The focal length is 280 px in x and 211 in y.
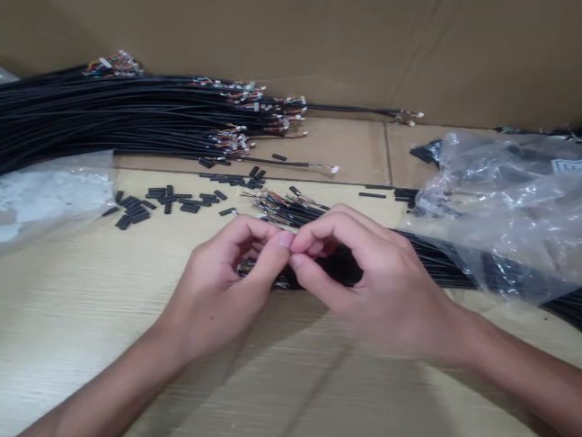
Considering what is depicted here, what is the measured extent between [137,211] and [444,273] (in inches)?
14.39

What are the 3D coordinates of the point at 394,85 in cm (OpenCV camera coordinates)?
(14.5, -24.7, 38.9)

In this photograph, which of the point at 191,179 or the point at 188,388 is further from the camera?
the point at 191,179

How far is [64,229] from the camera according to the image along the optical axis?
1.103 feet

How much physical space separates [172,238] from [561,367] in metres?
0.358

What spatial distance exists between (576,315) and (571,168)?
7.47 inches

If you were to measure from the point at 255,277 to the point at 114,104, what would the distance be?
0.347m

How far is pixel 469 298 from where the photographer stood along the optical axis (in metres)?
0.293

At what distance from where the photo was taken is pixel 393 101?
416mm

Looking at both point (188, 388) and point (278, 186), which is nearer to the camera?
point (188, 388)

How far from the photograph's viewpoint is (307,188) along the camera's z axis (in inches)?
14.91

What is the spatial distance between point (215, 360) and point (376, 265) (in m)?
0.196

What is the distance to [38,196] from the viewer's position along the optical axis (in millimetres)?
358

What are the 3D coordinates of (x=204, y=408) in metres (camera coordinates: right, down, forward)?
(-0.071, 0.209, 0.240)

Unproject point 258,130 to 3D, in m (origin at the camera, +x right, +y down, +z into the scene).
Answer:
(-0.047, -0.172, 0.413)

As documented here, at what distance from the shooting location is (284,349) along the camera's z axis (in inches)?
10.38

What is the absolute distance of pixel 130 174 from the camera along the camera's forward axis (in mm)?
390

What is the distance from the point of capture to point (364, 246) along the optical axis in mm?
180

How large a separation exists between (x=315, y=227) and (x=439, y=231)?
209 millimetres

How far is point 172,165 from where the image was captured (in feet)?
1.282
